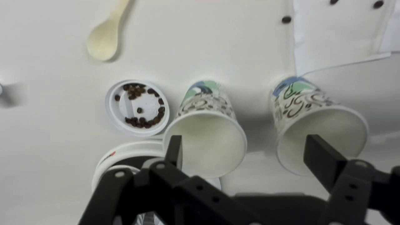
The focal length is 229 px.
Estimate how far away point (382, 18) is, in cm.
26.6
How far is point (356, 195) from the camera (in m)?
0.09
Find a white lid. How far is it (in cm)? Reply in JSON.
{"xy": [109, 103], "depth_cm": 33.4}
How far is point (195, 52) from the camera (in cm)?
29.7
